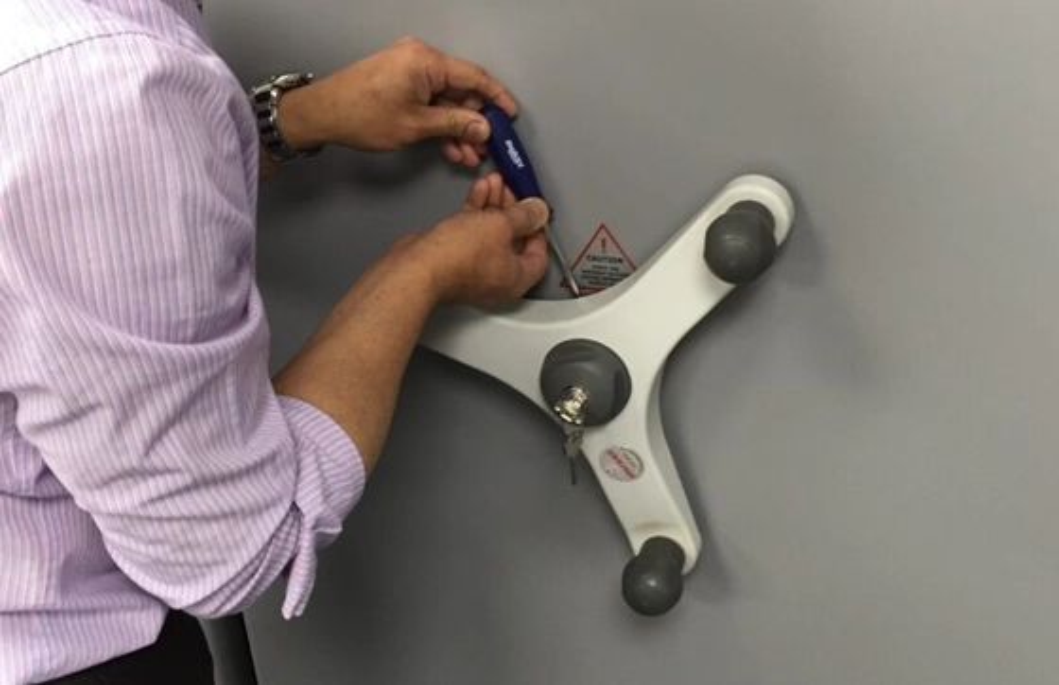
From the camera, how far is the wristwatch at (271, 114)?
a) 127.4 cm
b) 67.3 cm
a) 127.4 cm
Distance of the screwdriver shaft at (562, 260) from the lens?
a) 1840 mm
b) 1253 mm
b) 1253 mm
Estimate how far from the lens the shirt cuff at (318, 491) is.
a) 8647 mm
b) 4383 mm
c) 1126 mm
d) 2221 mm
c) 1126 mm
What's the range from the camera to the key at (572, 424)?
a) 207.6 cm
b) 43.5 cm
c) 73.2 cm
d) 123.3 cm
d) 123.3 cm
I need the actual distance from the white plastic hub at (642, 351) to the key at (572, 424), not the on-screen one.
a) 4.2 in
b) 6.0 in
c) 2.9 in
c) 2.9 in
